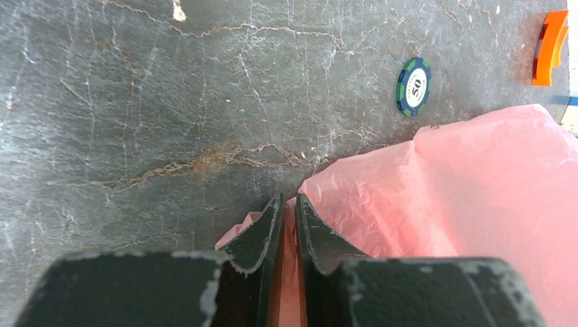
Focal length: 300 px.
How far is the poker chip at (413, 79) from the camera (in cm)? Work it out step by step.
True size ≈ 3.9 cm
Edges: (409, 116), (417, 57)
Size in the image = √((417 − 409)² + (116 − 57)²) = 60 px
Depth = focal length × true size / size in the image = 300 × 3.9 / 60 = 19.5 cm
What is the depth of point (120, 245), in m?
0.108
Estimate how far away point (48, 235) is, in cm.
9.3
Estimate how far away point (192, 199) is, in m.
0.122
